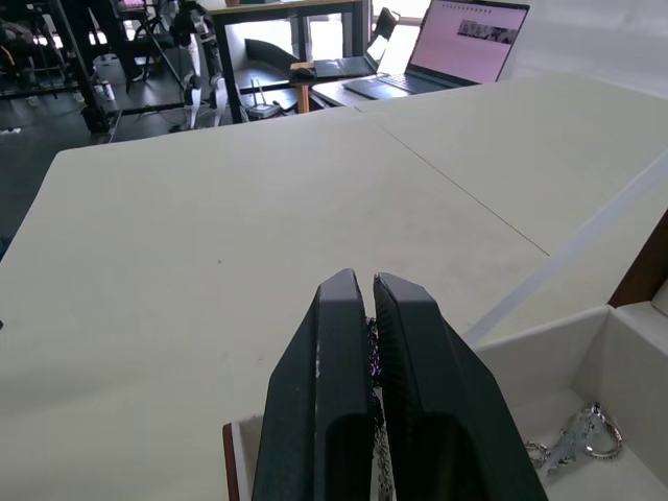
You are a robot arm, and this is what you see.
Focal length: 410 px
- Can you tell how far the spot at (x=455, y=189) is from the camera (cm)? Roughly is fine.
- ~39 cm.
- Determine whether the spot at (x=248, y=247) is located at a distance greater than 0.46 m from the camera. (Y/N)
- N.
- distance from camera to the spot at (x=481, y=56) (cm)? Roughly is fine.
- ~108 cm.
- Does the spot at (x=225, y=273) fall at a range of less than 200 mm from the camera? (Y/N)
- N.
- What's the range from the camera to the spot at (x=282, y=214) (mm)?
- ~361 mm.
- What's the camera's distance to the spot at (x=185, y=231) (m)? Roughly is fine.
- ~0.35 m.
